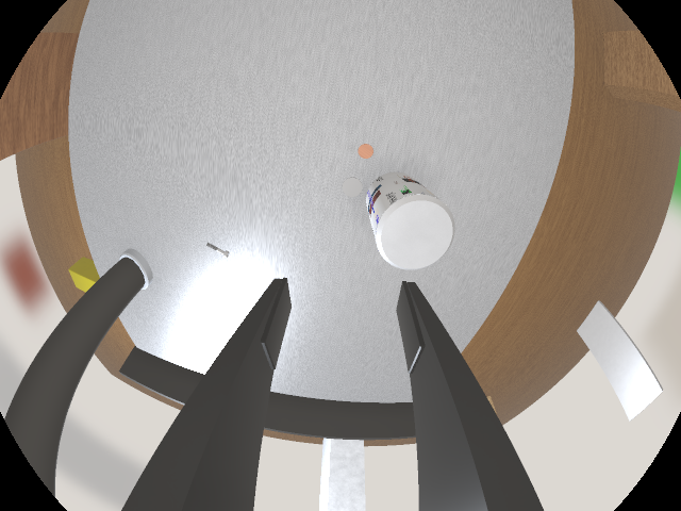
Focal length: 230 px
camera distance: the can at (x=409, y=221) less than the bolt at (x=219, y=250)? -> Yes
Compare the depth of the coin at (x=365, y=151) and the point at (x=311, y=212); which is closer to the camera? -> The coin at (x=365, y=151)
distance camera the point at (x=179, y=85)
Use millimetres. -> 201 mm
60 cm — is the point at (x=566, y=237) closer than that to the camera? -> No
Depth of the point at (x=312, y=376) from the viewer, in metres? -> 0.503 m
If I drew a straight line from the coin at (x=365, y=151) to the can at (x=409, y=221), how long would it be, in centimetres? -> 12.1 cm
